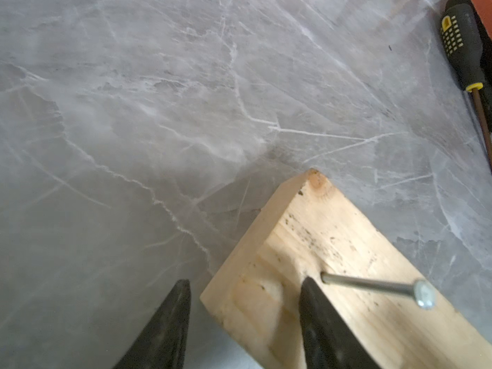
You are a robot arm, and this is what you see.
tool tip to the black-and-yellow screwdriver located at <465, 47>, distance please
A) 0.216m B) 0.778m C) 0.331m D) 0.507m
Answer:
C) 0.331m
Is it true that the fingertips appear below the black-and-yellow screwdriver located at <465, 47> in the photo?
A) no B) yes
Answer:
B) yes
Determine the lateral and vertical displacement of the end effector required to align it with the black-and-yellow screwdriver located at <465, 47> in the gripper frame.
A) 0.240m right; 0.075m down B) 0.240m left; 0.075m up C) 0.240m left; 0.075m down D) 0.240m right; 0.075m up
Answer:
D) 0.240m right; 0.075m up
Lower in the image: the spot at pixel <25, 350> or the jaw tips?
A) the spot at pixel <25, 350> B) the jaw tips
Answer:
A) the spot at pixel <25, 350>
